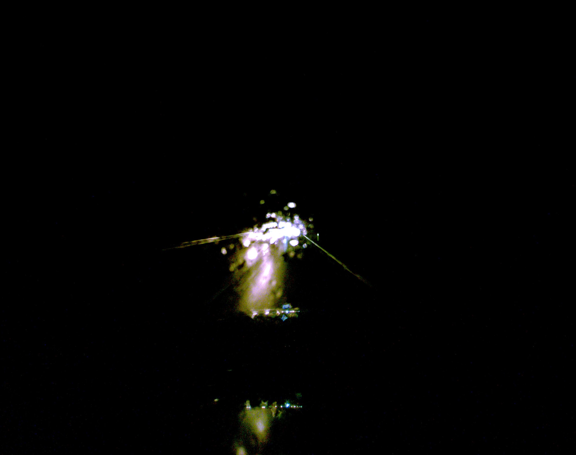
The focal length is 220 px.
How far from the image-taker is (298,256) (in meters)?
11.1

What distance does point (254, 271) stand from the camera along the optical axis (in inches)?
288

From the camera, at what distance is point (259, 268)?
7863 millimetres

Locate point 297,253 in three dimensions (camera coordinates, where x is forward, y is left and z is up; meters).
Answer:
(12.36, -0.32, -1.53)

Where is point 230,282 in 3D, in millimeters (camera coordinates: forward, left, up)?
(5926, 1687, -1529)

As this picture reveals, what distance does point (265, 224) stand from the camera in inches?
877

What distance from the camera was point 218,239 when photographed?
17.5 m

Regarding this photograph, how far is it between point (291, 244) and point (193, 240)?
332 inches

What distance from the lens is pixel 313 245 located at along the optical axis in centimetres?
1815

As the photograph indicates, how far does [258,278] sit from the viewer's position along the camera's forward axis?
649 cm

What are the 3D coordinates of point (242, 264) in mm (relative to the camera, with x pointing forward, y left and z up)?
(8612, 1990, -1515)

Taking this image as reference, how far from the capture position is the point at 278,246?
16774 millimetres

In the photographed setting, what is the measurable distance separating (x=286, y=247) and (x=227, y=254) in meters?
5.11

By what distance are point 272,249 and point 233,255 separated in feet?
12.2

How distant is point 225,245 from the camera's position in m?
19.8

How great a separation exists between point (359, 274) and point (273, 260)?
432 centimetres

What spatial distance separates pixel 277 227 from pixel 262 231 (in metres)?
27.6
